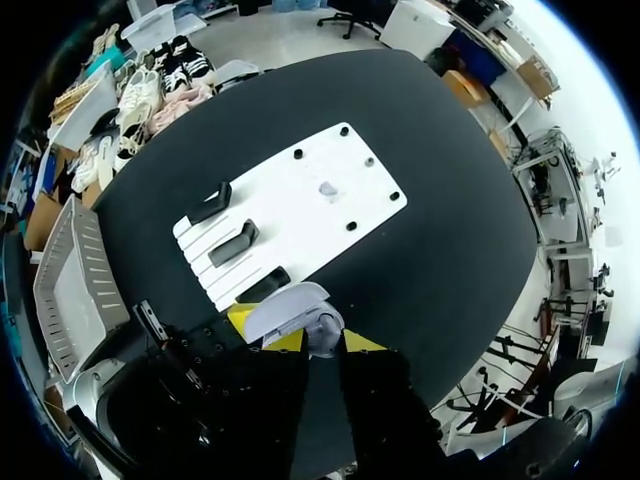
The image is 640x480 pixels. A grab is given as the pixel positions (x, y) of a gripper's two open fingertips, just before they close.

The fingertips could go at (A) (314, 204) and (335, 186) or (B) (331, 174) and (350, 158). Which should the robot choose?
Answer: A

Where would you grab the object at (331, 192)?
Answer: [[313, 207], [336, 183]]

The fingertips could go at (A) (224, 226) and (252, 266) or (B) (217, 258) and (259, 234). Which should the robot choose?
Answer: A

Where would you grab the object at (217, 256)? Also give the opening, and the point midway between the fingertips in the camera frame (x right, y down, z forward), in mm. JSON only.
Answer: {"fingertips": [[228, 232], [247, 261]], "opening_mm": 43, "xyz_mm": [-104, -5, 238]}

